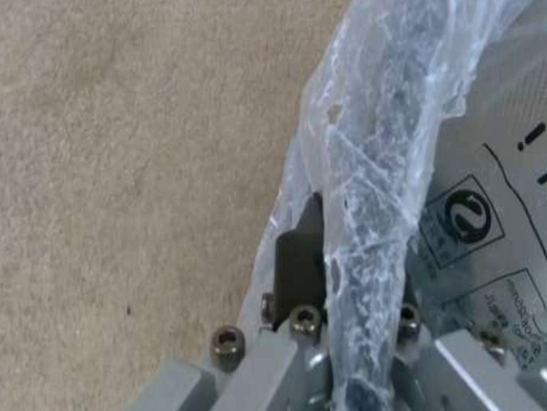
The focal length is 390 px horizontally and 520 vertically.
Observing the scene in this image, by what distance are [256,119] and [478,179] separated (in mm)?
205

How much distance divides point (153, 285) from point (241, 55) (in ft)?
0.593

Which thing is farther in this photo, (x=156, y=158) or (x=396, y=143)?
(x=156, y=158)

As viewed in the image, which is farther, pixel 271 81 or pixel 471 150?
pixel 271 81

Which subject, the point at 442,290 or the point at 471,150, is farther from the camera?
the point at 442,290

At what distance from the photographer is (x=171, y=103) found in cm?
37.2

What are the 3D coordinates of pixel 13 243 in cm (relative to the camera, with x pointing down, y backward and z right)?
(2.6, -35.9, -23.4)

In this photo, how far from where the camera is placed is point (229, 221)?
362 millimetres

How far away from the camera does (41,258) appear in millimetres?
358

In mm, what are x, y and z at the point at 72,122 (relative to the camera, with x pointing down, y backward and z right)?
(-57, -369, -185)

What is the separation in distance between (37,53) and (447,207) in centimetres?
37.2

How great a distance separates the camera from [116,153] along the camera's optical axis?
1.204ft

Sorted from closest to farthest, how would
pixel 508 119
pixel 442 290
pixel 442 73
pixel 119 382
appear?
pixel 442 73 < pixel 508 119 < pixel 442 290 < pixel 119 382

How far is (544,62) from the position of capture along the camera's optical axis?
0.615ft

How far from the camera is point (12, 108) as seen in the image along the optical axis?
370 millimetres

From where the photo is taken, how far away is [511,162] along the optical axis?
21.7 centimetres

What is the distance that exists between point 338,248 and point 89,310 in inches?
12.35

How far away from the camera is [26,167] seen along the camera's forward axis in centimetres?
36.5

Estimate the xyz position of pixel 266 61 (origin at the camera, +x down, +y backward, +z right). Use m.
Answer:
(-0.103, -0.377, -0.006)

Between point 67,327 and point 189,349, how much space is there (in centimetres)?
11.0

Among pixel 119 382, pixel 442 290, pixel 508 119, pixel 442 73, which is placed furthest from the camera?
pixel 119 382

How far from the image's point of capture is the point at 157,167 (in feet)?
1.201

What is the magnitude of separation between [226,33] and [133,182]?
0.449 feet
